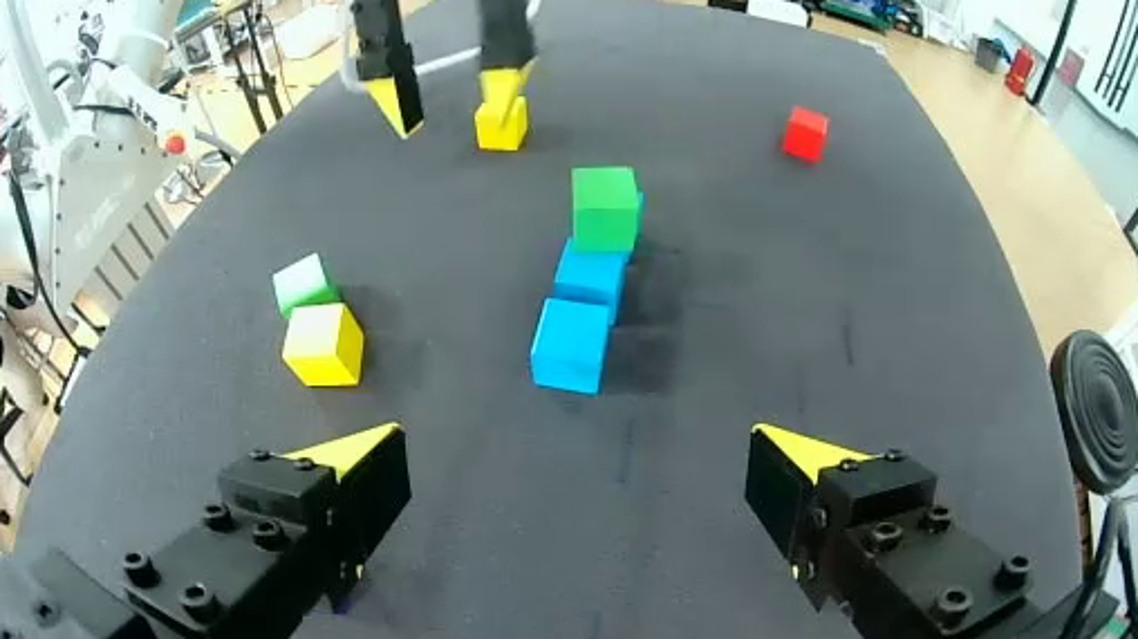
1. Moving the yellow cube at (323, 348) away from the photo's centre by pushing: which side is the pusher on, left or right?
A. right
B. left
A
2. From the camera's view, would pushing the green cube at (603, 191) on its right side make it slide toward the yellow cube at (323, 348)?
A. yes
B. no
A
